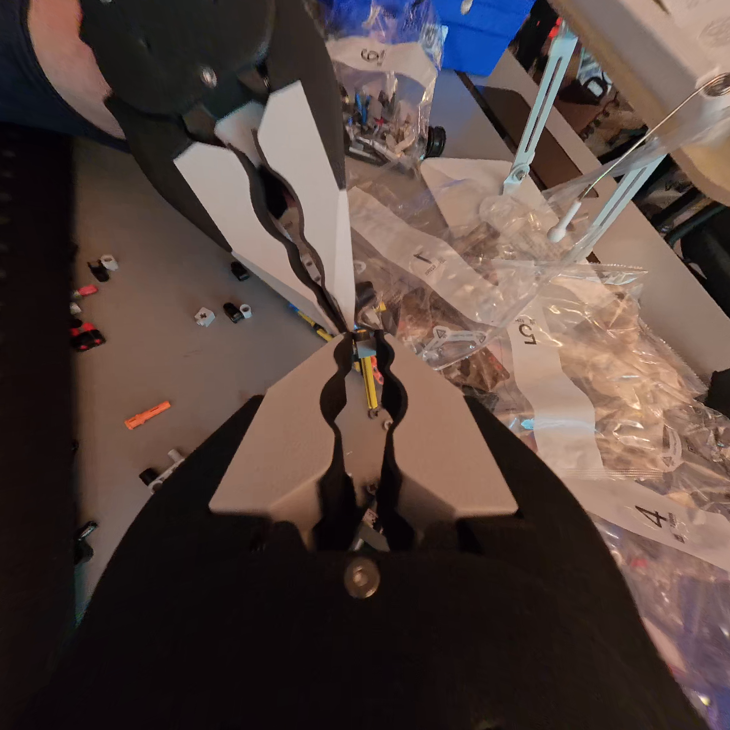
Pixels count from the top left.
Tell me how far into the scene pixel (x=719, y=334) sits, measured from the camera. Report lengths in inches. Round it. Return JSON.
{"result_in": 15}
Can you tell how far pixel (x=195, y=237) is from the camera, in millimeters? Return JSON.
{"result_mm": 252}
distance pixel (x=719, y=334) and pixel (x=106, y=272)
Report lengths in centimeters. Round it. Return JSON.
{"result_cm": 64}
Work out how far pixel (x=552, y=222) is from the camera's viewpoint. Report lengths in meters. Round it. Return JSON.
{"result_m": 0.38}
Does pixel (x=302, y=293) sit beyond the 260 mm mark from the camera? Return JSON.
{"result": false}
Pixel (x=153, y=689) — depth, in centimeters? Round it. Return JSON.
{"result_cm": 4}
